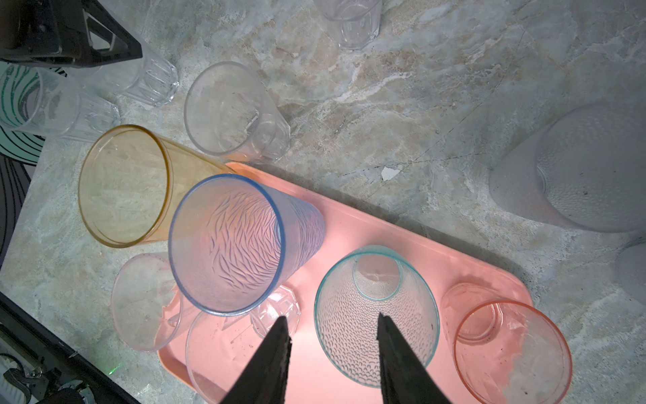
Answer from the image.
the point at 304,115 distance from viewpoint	0.288 m
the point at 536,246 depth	0.231 m
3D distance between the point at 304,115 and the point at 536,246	0.287 m
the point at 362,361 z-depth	0.146 m
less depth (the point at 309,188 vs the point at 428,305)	the point at 428,305
